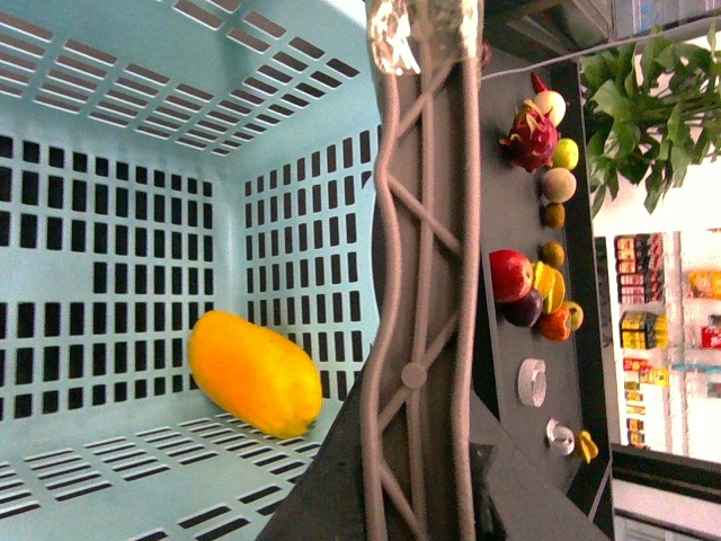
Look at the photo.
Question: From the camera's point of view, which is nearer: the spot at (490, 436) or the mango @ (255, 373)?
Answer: spot at (490, 436)

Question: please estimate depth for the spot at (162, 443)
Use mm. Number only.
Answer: 287

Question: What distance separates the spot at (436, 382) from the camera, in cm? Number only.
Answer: 7.1

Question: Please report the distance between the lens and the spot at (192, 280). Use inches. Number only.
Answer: 13.6

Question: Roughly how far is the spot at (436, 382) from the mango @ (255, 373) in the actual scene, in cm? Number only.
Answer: 25.6

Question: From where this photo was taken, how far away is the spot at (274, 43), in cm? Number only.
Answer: 25.8

